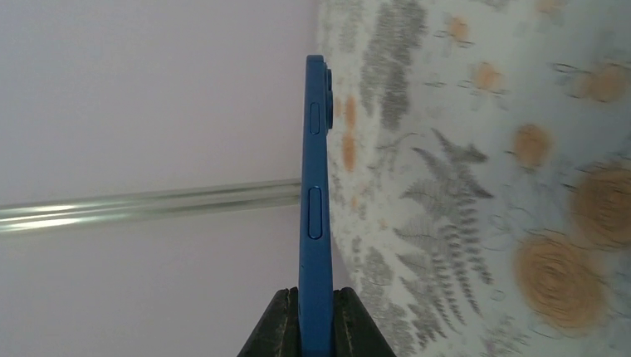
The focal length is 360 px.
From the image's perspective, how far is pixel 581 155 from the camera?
13.4cm

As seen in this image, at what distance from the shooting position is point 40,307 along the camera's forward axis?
39.4cm

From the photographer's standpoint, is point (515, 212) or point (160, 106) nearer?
point (515, 212)

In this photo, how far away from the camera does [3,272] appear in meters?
0.424

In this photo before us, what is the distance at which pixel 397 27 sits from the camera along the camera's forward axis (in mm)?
254

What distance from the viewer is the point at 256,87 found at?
0.474m

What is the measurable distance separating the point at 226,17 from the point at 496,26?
1.084 ft

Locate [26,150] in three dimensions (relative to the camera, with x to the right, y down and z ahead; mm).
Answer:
(-367, -35, 444)

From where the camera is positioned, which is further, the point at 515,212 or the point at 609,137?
the point at 515,212

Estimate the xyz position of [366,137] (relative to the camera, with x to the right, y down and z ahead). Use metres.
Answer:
(0.045, -0.037, 0.321)

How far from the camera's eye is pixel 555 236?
0.147 meters

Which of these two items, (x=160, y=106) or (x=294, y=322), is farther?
(x=160, y=106)

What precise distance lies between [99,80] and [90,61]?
0.078 feet

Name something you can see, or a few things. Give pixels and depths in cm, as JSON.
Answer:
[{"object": "bare blue phone", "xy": [315, 188], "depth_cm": 9.7}]

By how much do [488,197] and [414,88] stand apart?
9.2 centimetres

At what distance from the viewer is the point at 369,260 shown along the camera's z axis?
34.0 cm

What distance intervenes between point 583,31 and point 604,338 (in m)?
0.111

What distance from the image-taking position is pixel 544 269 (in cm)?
15.4
